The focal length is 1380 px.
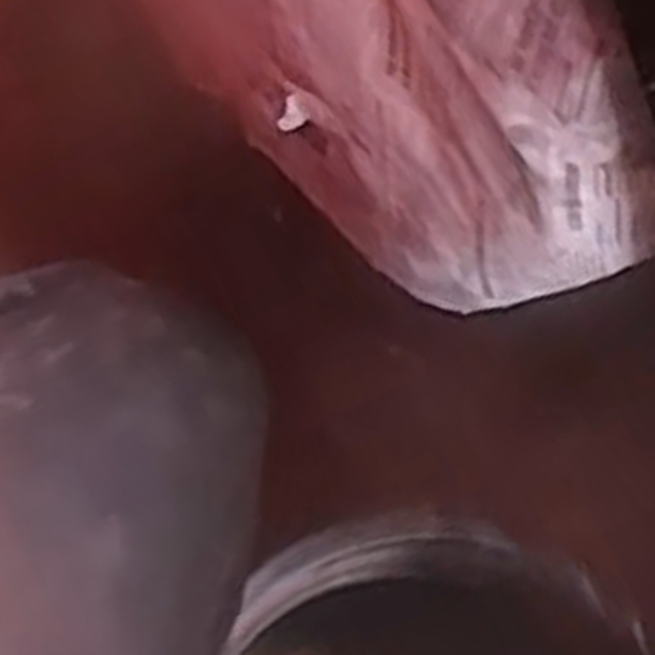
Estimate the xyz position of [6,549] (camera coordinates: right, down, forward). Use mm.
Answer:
(-120, 83, 511)

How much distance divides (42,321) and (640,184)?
247 millimetres

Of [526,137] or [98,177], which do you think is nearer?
[526,137]

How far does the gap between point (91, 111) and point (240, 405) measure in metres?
0.373

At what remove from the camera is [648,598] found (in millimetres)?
944

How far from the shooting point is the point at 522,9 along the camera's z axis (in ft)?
1.598

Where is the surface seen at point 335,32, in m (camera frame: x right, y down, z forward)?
(0.004, -0.142, 0.666)

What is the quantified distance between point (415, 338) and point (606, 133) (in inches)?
16.75

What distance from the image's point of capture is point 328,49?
2.238 ft

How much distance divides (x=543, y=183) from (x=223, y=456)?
0.562ft

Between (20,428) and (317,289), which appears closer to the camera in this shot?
(20,428)

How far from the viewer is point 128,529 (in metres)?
0.536

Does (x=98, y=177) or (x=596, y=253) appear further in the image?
(x=98, y=177)

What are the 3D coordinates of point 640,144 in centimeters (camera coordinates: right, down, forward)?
(11.6, -6.9, 53.0)

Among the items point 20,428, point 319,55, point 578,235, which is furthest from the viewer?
point 319,55

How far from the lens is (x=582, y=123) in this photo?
1.692 feet

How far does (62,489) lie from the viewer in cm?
52.3

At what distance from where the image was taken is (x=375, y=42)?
0.636 meters

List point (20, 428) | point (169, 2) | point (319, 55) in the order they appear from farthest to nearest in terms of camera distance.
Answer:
point (169, 2) → point (319, 55) → point (20, 428)

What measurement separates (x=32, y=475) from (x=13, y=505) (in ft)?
0.044

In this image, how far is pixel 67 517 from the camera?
0.522 meters

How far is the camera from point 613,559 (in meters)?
0.949

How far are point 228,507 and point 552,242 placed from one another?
184 mm
